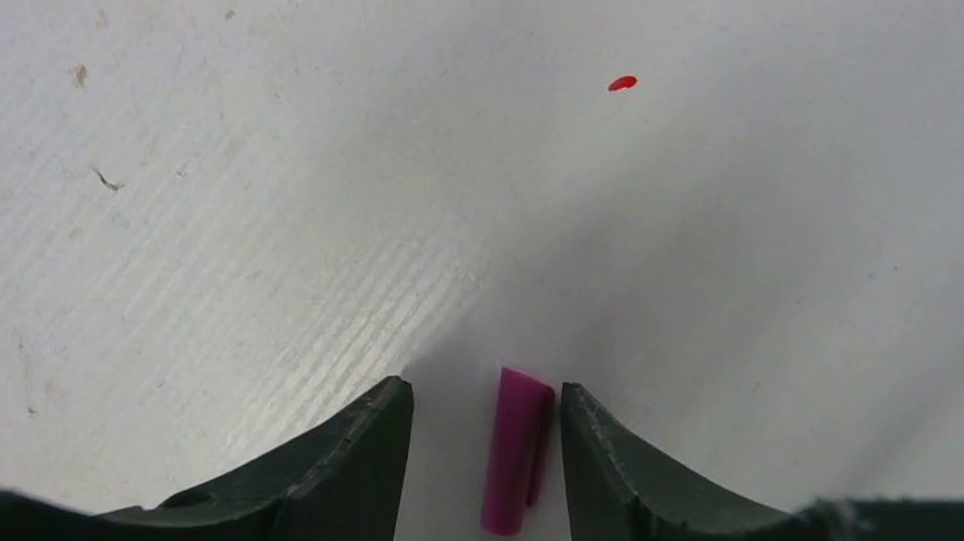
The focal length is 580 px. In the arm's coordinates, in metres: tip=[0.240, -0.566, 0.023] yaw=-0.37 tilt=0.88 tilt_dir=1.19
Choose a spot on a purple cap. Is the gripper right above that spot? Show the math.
Purple cap: pixel (527, 396)
Spot straight below the gripper: (482, 392)
Offset right in the picture ≈ 0.011 m
Offset up in the picture ≈ 0.000 m
Picture right, in the arm's axes = (cos(yaw), sin(yaw)) = (cos(-0.37), sin(-0.37)) = (0.932, -0.362)
Picture up, in the arm's axes = (-sin(yaw), cos(yaw)) = (0.362, 0.932)
Move = offset right * picture right + offset up * picture up = 0.011 * (0.932, -0.362) + 0.000 * (0.362, 0.932) = (0.010, -0.004) m
Goal = tip + move = (0.240, -0.566) + (0.010, -0.004) = (0.250, -0.570) m
Distance to move = sqrt(0.010^2 + (-0.004)^2) = 0.011 m
Lined up (within 0.02 m)? 0.011 < 0.02, so yes
